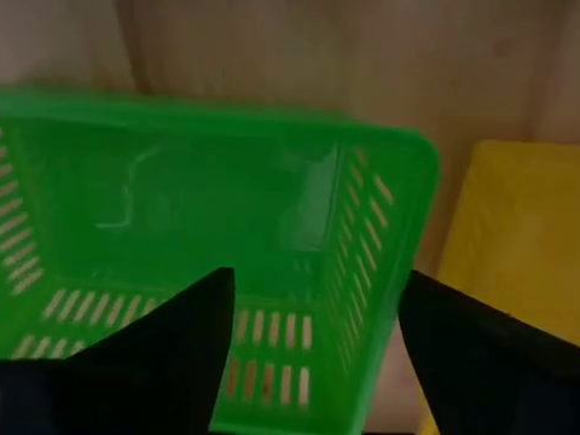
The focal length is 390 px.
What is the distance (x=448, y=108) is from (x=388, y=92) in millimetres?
22

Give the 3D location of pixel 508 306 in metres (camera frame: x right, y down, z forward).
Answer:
(0.095, 0.039, 0.170)

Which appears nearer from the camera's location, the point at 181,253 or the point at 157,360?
the point at 157,360

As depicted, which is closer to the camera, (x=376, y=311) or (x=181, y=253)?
(x=376, y=311)

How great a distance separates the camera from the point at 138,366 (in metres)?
0.056

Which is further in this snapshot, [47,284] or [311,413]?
[47,284]

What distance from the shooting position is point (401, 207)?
0.299 ft

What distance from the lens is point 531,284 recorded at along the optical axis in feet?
0.540

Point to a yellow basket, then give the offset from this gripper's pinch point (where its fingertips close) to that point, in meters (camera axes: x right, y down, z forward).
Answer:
(550, 242), offset (0.094, -0.010, 0.045)

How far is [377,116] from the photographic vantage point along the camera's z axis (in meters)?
0.138

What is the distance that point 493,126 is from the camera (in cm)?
13.7

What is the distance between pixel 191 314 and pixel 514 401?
0.187 feet

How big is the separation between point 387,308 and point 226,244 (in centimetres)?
8.3

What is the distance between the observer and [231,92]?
0.447 ft

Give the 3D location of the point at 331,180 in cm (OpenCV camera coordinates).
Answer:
(1.6, -1.4, 14.7)

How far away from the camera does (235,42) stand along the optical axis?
5.05 inches

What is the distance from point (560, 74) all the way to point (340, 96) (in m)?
0.072

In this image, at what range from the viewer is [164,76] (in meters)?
0.135
